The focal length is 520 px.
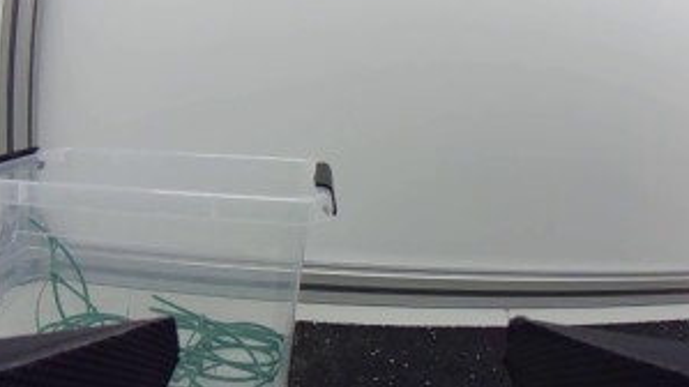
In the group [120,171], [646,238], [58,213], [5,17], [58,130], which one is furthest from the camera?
[646,238]

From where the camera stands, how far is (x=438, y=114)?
2.030ft

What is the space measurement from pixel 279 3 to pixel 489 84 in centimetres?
27.1

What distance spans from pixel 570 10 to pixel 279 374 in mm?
550

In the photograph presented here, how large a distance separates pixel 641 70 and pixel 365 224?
0.432m

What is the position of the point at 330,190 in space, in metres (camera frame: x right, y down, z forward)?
(-0.009, -0.002, 0.359)

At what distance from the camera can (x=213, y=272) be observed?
0.335 metres

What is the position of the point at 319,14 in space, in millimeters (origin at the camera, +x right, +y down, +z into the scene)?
(-30, -210, 590)

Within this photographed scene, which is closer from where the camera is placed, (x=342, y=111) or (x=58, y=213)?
(x=58, y=213)

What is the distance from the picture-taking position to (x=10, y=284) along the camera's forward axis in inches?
13.33

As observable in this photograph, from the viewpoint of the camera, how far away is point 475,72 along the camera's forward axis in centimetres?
61.0

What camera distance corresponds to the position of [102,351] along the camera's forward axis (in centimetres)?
7.4

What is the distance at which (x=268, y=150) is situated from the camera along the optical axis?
24.43 inches

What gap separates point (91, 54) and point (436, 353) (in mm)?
532

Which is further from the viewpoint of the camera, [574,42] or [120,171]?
[574,42]

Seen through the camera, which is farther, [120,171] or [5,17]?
[5,17]

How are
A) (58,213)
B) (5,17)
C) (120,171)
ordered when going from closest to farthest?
(58,213) → (120,171) → (5,17)

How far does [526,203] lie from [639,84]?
0.234 metres

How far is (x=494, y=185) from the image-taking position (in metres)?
0.639

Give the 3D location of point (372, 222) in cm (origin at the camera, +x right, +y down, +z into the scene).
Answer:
(3.4, 3.5, 64.2)

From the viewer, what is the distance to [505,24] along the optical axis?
599 millimetres

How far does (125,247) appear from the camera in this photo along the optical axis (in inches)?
12.91

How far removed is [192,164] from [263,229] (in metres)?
0.196
